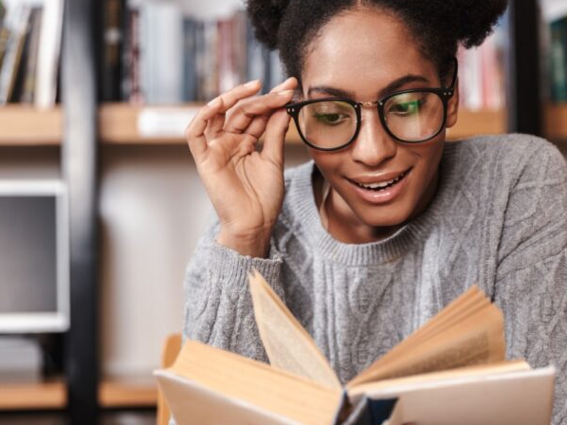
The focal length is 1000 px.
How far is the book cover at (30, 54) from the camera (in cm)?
249.8
